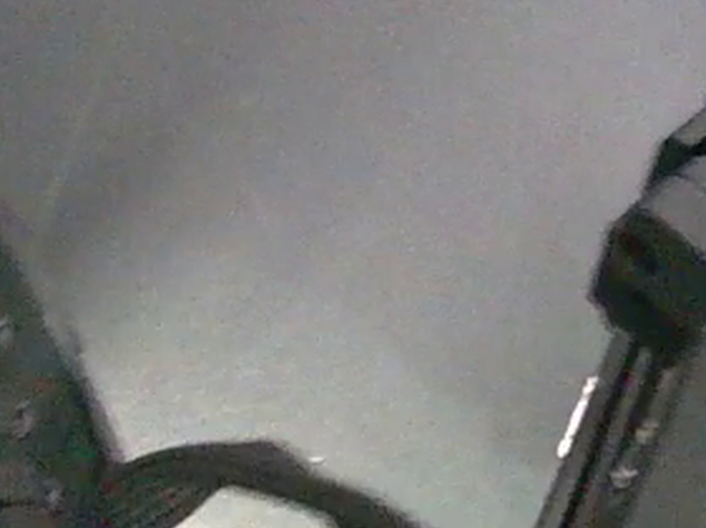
The point at (x=589, y=147) appears at a camera distance of 44.4 centimetres.
The distance from the camera to the point at (x=36, y=401) comes out to 19.0 centimetres.
In camera coordinates, the point at (x=149, y=184) has a depth of 26.6 centimetres.
The distance between the lens and the point at (x=418, y=11) is 36.7 centimetres.
From the lens, the point at (x=129, y=111) is about 26.5 centimetres away.
Comparing how far the point at (x=209, y=370) and the point at (x=476, y=8) are from the camera, the farther is the point at (x=476, y=8).
In the real scene, the point at (x=589, y=147) and the point at (x=129, y=111) are separated by 24.4 centimetres, point to point.
